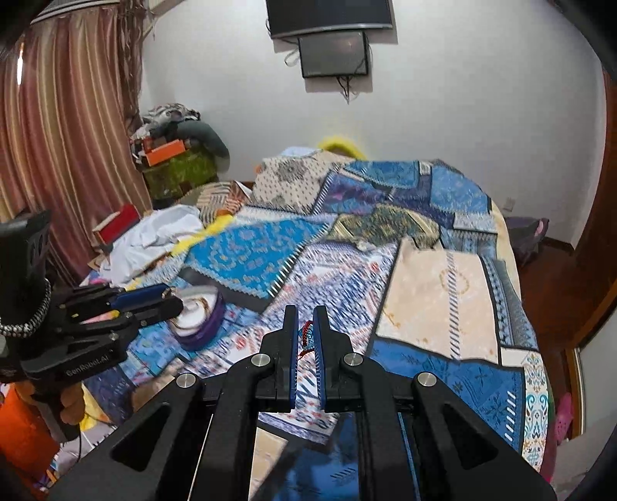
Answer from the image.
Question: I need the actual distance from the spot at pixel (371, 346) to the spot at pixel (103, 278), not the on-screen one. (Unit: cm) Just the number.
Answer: 96

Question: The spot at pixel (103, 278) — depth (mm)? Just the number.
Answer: 687

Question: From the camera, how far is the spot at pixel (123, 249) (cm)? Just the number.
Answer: 76

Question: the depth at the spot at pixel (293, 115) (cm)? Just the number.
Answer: 138

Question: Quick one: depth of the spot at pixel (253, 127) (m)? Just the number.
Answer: 1.52

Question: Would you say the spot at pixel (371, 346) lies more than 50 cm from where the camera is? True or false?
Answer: false

